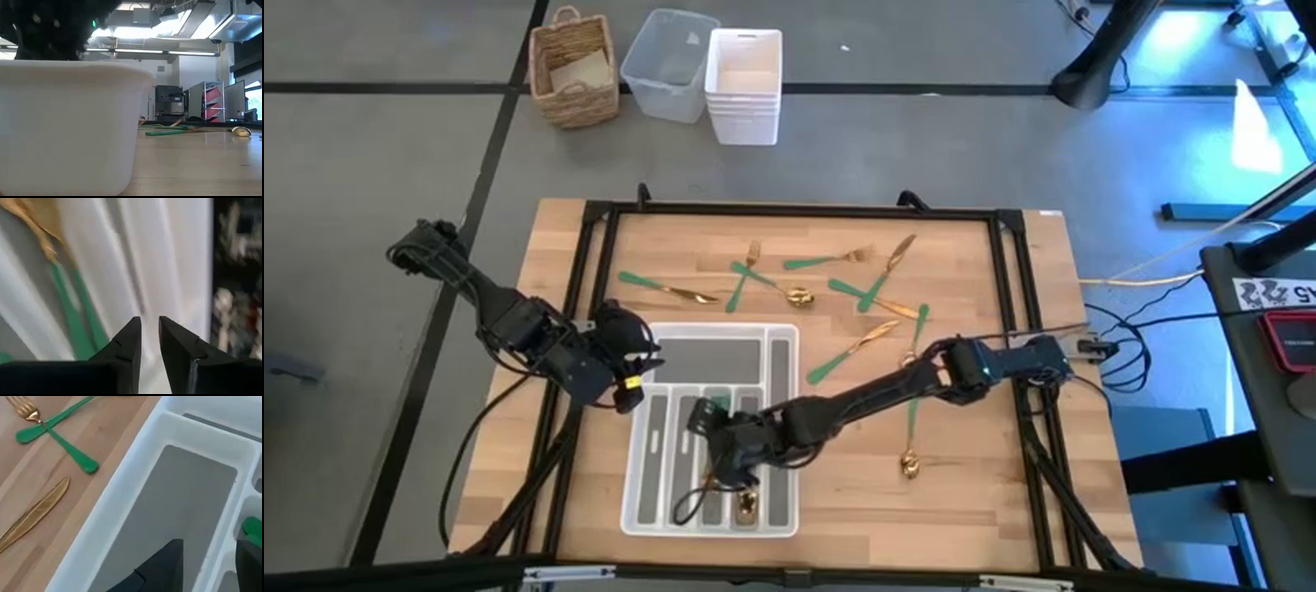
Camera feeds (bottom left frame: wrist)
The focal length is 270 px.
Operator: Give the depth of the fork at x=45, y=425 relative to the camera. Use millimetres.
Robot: 376 millimetres
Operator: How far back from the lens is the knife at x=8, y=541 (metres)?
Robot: 0.310 metres
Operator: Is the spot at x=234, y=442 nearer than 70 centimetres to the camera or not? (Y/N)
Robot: Y
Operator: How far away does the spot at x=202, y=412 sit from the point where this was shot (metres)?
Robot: 0.345 metres
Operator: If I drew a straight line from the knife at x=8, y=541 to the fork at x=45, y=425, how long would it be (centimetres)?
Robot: 15.6 centimetres
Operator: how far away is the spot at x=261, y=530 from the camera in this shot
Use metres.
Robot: 0.264 metres
